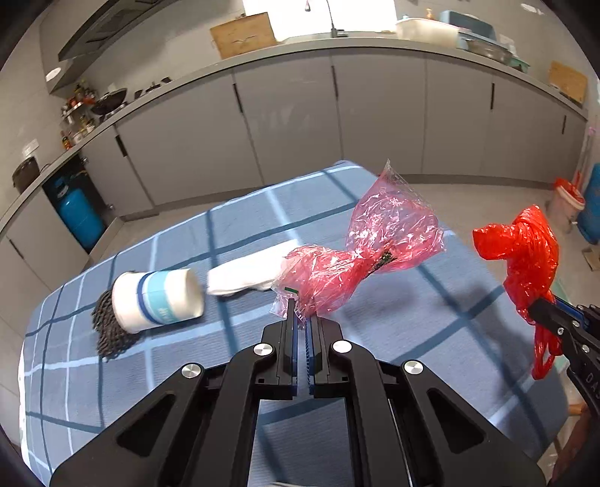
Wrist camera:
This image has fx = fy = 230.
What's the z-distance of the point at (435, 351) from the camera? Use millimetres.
166 mm.

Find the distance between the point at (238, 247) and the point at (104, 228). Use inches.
72.8 in.

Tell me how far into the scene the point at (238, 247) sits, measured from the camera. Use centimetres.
29.8 cm.

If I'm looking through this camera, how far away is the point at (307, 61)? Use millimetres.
744 mm.

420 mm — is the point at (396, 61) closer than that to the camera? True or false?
False.

